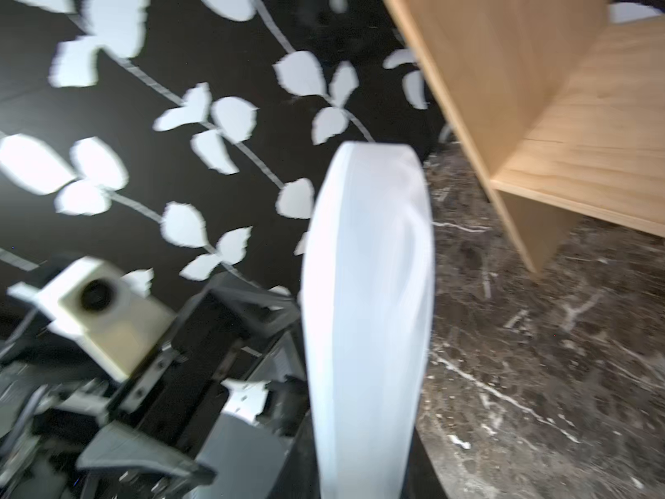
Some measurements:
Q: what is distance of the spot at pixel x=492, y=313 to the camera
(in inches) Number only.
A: 17.1
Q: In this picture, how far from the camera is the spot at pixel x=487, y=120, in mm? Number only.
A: 264
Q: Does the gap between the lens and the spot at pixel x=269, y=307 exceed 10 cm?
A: yes
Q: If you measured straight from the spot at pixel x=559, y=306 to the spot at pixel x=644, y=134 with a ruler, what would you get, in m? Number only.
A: 0.238
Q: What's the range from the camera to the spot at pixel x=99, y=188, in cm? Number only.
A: 56.2
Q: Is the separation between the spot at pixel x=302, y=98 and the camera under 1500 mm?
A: yes
